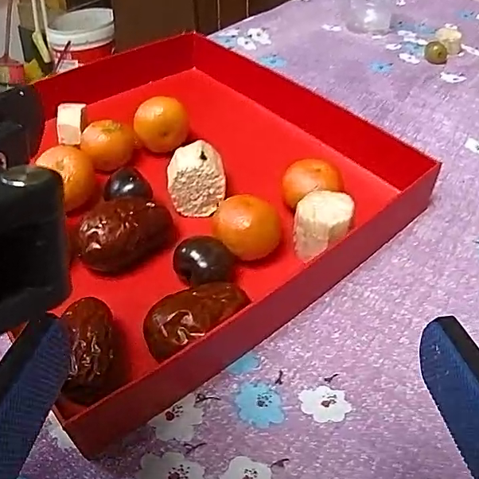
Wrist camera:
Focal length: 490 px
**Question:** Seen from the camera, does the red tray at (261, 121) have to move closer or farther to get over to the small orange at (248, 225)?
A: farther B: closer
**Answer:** B: closer

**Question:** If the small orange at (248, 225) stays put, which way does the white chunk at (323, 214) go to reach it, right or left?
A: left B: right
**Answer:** A: left

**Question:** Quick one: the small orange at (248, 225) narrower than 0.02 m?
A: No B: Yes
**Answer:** A: No

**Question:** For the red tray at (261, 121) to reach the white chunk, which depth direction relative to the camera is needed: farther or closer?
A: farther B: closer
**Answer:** B: closer

